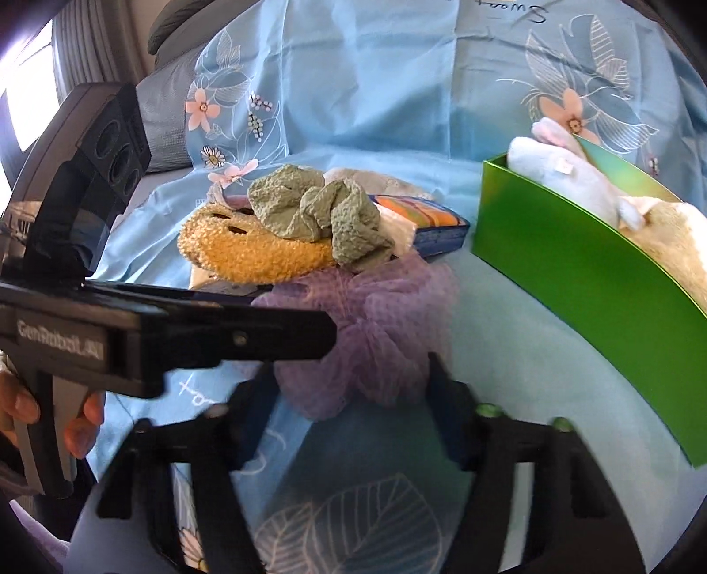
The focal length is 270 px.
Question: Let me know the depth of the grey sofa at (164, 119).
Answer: 16.8 in

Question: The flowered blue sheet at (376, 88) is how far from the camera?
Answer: 10.9 in

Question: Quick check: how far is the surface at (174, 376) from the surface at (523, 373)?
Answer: 8.6 in

